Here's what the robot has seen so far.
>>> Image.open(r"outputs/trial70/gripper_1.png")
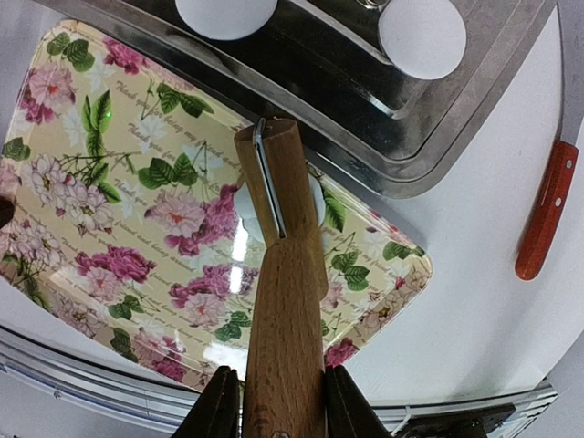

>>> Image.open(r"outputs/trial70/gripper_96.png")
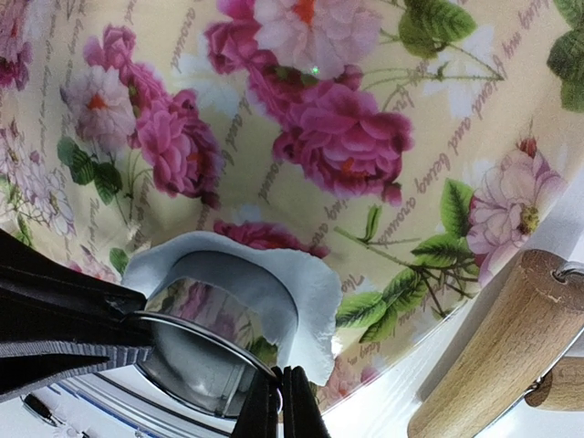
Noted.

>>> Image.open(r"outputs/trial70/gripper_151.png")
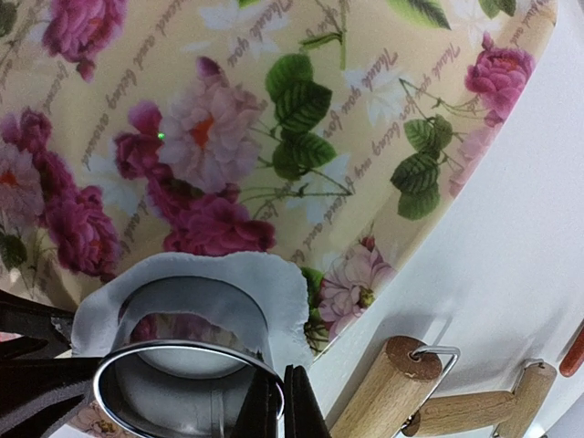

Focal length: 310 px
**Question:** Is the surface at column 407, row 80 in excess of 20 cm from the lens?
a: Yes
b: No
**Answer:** b: No

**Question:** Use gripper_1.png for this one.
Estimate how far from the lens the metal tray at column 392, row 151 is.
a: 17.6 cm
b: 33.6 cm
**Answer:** a: 17.6 cm

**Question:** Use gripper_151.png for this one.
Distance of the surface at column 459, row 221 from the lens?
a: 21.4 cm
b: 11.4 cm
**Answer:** b: 11.4 cm

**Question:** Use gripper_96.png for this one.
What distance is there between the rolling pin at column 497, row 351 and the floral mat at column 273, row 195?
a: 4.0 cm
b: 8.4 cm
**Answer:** b: 8.4 cm

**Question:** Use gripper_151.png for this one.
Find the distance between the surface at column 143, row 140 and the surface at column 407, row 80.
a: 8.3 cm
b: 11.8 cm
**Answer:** a: 8.3 cm

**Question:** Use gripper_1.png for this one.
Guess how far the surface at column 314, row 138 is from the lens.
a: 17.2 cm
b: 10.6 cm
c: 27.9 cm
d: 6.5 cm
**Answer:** a: 17.2 cm

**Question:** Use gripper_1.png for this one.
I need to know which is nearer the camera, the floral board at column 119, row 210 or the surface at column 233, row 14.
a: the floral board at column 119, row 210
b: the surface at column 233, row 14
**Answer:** b: the surface at column 233, row 14

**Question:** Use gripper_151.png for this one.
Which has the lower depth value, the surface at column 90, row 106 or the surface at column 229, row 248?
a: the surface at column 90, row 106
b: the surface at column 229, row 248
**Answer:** a: the surface at column 90, row 106

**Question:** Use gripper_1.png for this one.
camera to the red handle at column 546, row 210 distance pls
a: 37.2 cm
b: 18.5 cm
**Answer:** b: 18.5 cm

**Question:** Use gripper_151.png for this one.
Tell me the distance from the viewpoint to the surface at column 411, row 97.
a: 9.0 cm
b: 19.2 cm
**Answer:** a: 9.0 cm

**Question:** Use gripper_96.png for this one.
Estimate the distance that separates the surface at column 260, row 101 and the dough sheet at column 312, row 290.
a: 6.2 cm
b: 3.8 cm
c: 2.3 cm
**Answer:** a: 6.2 cm

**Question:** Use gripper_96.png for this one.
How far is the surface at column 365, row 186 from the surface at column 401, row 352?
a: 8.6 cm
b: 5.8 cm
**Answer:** b: 5.8 cm

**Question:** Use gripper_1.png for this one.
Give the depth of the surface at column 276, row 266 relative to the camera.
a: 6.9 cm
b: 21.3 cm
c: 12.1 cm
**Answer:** c: 12.1 cm

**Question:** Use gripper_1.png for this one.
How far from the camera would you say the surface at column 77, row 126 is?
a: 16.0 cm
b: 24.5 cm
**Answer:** a: 16.0 cm

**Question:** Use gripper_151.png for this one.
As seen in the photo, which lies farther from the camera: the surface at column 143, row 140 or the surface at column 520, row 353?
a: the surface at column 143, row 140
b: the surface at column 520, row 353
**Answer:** b: the surface at column 520, row 353

